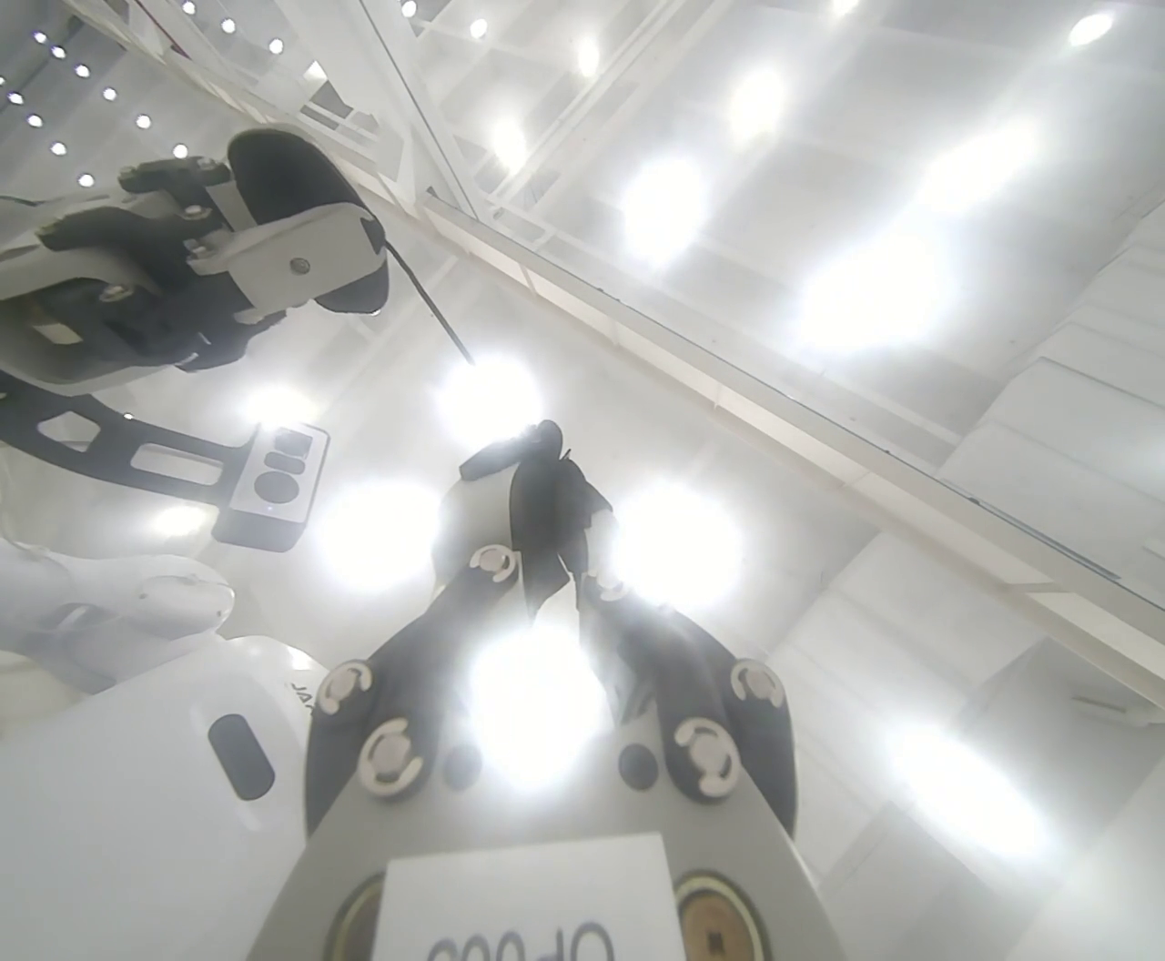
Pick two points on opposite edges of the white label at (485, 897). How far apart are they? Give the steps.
Physical span ~ 3.5 cm
Edge pixels: (383, 897), (673, 897)
Span in the image = 673 - 383 = 290 px
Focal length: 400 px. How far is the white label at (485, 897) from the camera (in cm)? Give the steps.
Depth = focal length * physical span / span in the image = 400 * 3.5 / 290 = 4.8 cm
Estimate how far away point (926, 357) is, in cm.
420.1
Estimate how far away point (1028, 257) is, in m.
3.872
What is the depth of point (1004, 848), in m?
3.772
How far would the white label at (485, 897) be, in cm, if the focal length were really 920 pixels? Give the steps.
Depth = focal length * physical span / span in the image = 920 * 3.5 / 290 = 11.1 cm
